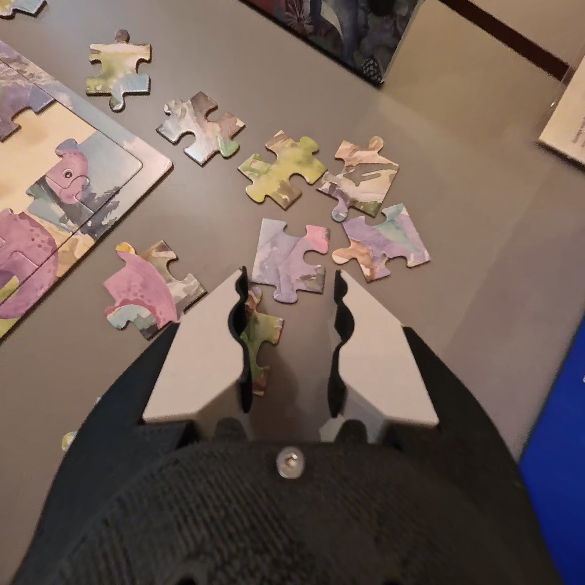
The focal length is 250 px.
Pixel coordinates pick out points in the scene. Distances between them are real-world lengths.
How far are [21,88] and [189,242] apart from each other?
0.177 m

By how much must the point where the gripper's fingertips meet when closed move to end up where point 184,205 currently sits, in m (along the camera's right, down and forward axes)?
(-0.074, -0.045, 0.015)

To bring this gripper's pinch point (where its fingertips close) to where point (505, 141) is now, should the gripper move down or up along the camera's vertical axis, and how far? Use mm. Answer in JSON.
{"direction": "up", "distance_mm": 101}

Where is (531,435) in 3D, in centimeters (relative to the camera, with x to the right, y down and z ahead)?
(14.0, 8.4, 14.4)

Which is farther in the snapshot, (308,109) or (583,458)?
(308,109)

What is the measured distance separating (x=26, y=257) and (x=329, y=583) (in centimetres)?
22.0

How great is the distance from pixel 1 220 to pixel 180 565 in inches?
8.93

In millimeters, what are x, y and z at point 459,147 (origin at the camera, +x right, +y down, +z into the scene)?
(126, -110, 185)

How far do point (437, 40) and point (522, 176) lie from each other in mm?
138

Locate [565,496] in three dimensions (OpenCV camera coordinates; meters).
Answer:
(0.124, 0.093, 0.112)

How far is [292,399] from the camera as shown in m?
0.144

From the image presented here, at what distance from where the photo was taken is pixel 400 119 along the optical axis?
0.189 m

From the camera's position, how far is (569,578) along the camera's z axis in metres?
0.095

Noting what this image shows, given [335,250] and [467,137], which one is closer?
[335,250]

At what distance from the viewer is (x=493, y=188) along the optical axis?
0.586 ft

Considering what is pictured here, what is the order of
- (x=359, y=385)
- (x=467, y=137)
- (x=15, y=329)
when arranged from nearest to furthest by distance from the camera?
(x=359, y=385), (x=15, y=329), (x=467, y=137)

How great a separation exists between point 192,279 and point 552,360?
232mm

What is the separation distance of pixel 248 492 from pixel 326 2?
282 millimetres

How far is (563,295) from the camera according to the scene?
163 mm

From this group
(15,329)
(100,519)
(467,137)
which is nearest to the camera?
(100,519)

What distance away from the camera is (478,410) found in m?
0.064

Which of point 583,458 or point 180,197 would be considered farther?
point 180,197

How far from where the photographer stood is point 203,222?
0.545 feet

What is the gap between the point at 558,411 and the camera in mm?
138

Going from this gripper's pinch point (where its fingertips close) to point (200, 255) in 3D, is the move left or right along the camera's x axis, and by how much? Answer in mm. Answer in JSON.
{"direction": "left", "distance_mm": 61}

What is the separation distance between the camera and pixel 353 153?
181 mm

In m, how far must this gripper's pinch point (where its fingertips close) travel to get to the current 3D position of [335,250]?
0.035
